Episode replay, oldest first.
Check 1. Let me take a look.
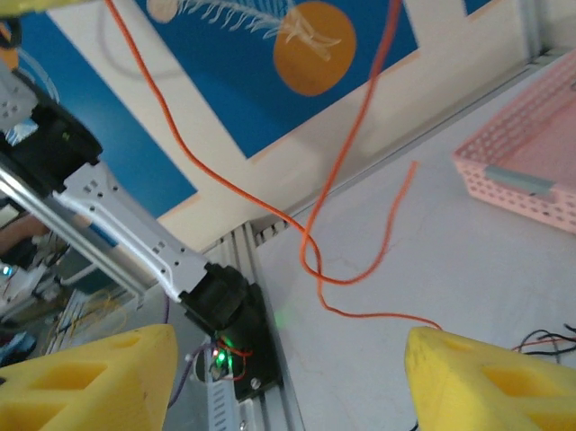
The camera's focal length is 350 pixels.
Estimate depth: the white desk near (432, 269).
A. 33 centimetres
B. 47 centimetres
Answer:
B. 47 centimetres
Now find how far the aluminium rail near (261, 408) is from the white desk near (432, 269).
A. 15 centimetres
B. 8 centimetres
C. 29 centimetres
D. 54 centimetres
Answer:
C. 29 centimetres
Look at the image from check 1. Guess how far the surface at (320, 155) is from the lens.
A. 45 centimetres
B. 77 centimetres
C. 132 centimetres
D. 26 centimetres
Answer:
B. 77 centimetres
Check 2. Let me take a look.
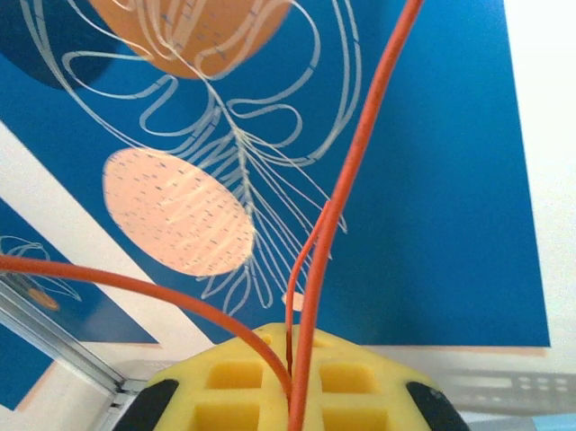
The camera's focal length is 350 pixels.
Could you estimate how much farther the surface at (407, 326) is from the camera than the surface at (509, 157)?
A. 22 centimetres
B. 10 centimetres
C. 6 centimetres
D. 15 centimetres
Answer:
D. 15 centimetres
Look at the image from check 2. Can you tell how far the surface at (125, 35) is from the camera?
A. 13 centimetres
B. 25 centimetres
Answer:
B. 25 centimetres
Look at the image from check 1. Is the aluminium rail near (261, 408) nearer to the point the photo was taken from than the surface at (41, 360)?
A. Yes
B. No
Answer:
B. No
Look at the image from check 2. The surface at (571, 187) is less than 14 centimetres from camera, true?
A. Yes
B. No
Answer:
B. No
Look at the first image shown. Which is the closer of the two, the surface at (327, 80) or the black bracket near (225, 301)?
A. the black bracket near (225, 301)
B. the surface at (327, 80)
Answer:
A. the black bracket near (225, 301)
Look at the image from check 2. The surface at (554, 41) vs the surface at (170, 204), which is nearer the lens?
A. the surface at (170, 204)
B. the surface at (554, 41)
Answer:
B. the surface at (554, 41)
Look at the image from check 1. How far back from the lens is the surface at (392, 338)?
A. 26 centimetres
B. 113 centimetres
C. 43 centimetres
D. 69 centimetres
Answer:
C. 43 centimetres
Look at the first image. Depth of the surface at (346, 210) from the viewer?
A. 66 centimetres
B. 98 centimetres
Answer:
A. 66 centimetres
